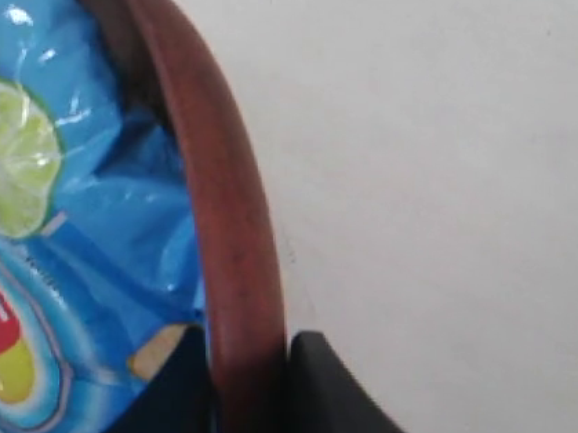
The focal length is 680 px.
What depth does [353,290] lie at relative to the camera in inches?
9.98

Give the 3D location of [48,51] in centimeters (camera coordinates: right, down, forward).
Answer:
(-4.6, -3.2, 12.8)

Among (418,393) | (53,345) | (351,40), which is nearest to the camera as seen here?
(53,345)

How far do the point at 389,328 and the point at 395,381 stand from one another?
1.8cm

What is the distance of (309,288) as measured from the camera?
9.98 inches

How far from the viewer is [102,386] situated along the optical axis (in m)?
0.13

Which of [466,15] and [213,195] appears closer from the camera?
[213,195]

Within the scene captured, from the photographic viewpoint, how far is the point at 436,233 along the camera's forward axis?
0.26 metres

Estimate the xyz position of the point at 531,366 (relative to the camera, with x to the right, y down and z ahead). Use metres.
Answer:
(0.084, 0.052, 0.247)

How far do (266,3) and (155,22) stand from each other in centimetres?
17.7

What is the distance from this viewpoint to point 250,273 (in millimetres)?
102

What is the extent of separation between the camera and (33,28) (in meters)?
0.13

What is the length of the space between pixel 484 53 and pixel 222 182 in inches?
8.00

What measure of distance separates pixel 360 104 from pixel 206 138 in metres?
0.17

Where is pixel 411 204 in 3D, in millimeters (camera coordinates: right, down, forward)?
(46, -4, 262)

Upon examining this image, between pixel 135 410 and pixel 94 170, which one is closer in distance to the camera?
pixel 135 410

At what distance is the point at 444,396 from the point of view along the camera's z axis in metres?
0.24

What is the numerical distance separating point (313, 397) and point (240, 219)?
2.8 centimetres

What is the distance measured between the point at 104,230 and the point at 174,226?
0.044 feet

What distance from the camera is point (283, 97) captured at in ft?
0.90

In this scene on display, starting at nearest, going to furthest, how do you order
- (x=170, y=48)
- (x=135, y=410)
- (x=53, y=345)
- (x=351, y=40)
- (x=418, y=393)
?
(x=135, y=410) < (x=170, y=48) < (x=53, y=345) < (x=418, y=393) < (x=351, y=40)

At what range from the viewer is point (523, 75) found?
0.902 feet

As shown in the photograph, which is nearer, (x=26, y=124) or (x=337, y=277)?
(x=26, y=124)
